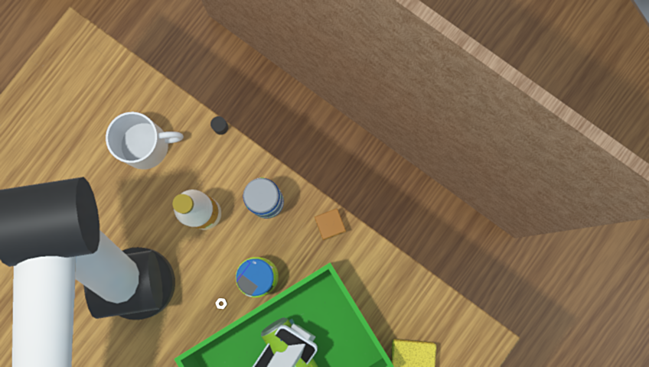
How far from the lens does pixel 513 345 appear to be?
1.475 meters

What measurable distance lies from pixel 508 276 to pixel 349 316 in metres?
0.885

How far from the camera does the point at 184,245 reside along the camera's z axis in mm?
1495

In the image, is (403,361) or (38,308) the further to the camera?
(403,361)

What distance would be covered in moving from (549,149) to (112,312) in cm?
75.1

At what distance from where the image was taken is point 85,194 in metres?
1.035

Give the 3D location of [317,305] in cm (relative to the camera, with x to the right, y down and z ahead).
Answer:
(-1.2, 21.8, 148.0)

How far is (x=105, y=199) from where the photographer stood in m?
1.504

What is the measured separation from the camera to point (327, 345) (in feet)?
4.834

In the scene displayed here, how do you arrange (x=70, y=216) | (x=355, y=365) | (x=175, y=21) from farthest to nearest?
(x=175, y=21) > (x=355, y=365) > (x=70, y=216)

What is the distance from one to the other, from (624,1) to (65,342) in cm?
184.9

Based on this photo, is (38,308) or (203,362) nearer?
(38,308)

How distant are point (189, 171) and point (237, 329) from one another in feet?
0.978

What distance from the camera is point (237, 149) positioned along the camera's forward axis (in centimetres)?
151.2

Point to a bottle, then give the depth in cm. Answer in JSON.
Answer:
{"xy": [197, 209], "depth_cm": 132.1}

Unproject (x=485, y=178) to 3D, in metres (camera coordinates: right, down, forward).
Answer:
(0.354, -0.011, 1.827)

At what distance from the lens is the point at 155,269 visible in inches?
54.52

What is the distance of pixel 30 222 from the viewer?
0.986 metres
